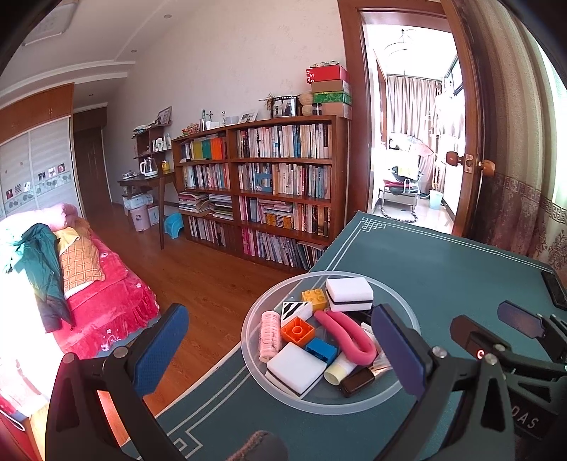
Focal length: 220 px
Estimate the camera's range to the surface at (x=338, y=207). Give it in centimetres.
around 131.6 centimetres
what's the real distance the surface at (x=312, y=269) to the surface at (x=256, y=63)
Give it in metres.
around 1.710 metres
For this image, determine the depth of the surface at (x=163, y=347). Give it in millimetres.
around 74 millimetres
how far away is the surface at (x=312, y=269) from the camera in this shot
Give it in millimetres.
around 413 millimetres
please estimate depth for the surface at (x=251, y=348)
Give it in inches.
around 9.2 inches
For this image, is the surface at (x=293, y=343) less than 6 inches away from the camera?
nope
